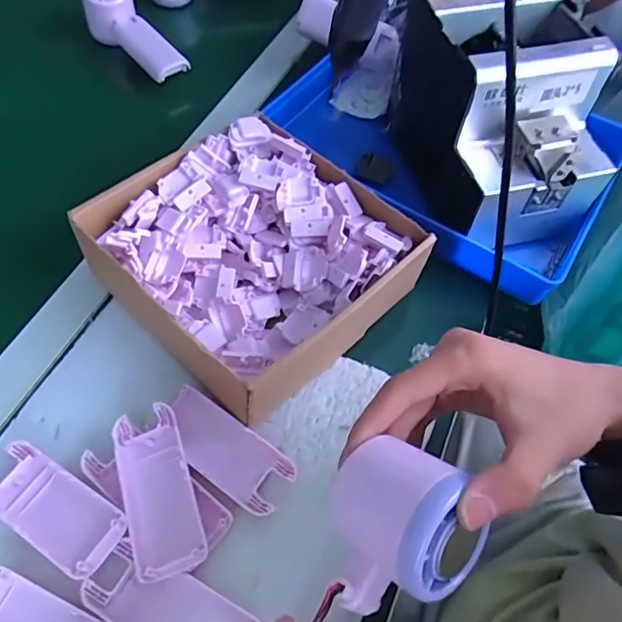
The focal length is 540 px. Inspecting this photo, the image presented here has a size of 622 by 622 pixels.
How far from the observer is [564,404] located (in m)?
0.267

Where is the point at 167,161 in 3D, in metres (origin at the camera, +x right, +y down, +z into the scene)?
(-0.116, -0.122, 0.436)

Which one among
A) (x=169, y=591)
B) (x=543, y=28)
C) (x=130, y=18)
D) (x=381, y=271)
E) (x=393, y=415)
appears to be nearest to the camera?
(x=393, y=415)

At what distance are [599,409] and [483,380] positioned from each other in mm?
68

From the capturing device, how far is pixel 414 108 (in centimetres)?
48.8

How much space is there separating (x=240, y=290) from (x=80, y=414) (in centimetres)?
14.9

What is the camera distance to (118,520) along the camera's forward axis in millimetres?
331

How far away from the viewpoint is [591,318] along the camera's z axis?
0.514 m

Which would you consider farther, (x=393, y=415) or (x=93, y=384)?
(x=93, y=384)

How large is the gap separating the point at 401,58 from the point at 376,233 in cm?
18.6

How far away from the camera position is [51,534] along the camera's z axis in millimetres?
337

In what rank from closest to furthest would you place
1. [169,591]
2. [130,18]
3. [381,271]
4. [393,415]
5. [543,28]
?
[393,415], [169,591], [381,271], [543,28], [130,18]

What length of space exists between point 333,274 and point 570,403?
0.201 meters

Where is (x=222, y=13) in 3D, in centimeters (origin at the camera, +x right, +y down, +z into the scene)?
(-11.9, -40.0, 72.3)

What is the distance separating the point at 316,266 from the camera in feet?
1.384

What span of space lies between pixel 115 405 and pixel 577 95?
0.435 meters

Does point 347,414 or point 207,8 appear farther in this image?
point 207,8

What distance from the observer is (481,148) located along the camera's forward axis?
44.2 cm

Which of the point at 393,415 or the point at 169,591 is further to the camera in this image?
the point at 169,591

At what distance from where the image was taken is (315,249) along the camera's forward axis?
0.425 metres

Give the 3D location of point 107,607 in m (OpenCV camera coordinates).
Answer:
(-0.120, 0.175, 0.317)

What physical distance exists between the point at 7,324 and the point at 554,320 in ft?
2.495

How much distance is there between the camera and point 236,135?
18.12 inches
